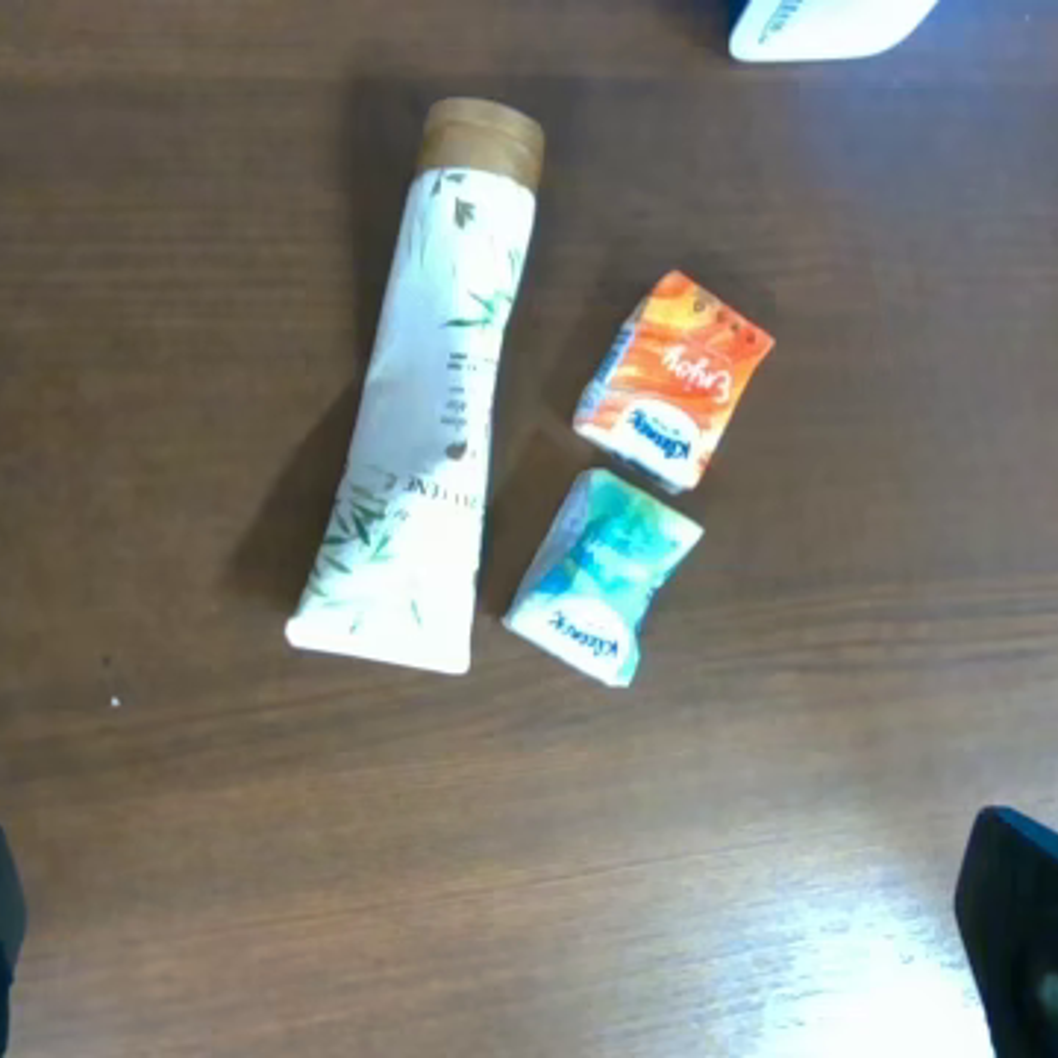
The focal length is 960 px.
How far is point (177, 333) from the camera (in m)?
0.370
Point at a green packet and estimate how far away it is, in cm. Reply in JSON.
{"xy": [615, 548], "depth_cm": 36.5}
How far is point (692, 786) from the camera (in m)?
0.405
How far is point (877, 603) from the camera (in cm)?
42.8
